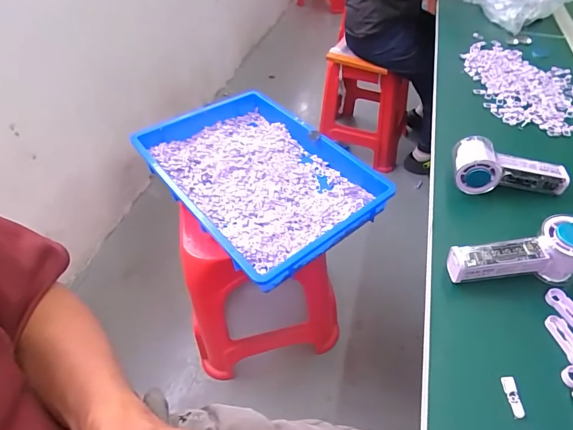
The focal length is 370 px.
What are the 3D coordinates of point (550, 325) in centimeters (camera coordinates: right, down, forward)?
(27.0, 11.3, 34.6)

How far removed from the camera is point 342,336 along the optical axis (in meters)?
1.103

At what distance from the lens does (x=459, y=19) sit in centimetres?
88.9

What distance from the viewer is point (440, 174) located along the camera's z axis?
0.521 metres

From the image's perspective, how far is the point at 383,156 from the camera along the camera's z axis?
1429 mm

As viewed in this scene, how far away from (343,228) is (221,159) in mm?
357

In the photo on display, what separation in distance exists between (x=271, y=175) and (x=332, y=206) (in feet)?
0.545

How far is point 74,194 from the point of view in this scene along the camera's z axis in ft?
4.292

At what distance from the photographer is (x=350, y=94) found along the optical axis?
5.394ft

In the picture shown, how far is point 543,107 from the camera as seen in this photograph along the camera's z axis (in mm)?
590

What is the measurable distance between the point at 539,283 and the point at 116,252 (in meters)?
1.297

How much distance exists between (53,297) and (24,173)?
80.3 centimetres

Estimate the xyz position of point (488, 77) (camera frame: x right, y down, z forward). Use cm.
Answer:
(38.8, -26.2, 65.8)

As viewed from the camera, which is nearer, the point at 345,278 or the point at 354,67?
the point at 354,67

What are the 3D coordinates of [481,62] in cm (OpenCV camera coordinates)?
(39.4, -30.7, 69.5)

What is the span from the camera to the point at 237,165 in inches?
34.97

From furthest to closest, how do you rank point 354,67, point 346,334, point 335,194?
point 354,67 → point 346,334 → point 335,194

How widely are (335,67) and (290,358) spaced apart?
0.964 m

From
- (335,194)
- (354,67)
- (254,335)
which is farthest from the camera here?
(354,67)

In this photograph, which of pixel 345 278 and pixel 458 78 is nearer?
pixel 458 78

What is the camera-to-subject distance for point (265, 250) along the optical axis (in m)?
0.736

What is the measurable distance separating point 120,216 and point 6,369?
3.889ft
